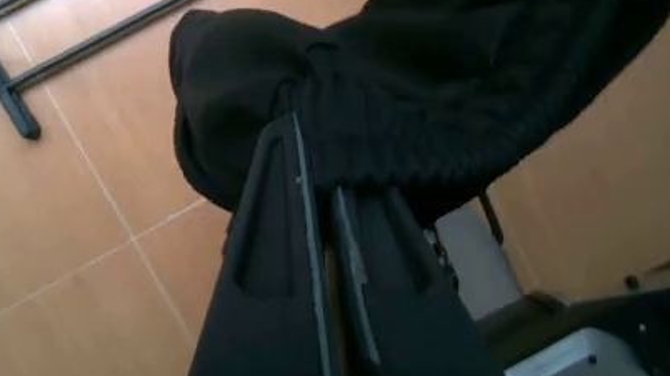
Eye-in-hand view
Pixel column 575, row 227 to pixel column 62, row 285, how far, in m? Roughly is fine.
About 1.31 m.
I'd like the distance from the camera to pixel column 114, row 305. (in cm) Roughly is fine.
Around 124 cm.
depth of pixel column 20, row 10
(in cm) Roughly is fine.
The depth is 110 cm.
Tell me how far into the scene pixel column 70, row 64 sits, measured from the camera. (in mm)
Roughly 1139 mm from the viewpoint.
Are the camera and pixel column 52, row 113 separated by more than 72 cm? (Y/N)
Y
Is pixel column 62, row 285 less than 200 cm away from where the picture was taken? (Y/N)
Y
